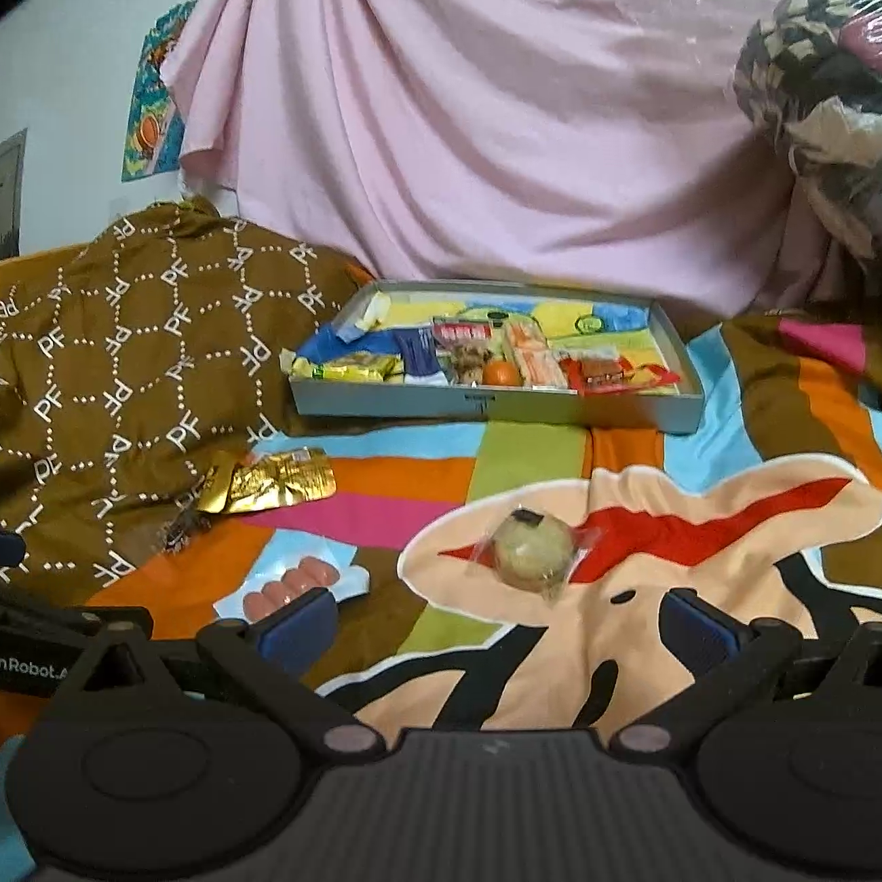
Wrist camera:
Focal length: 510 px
Question: On the screen, to get to the wrapped cookie, which vertical direction does the upper-centre snack tray near (495, 406) need to take?
Answer: Down

Question: If the fingers spread to 0.03 m, is the wrapped cookie narrow enough for them?
Answer: No

